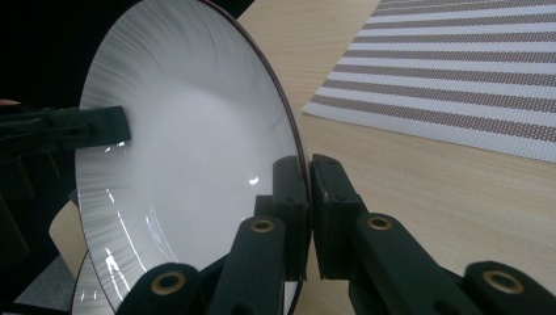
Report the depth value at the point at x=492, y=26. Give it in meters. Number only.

0.242

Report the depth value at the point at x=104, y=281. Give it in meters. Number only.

0.182

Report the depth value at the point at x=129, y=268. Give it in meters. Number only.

0.188

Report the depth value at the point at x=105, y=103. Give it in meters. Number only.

0.188

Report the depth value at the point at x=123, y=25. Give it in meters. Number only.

0.164

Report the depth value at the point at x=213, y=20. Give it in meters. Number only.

0.122

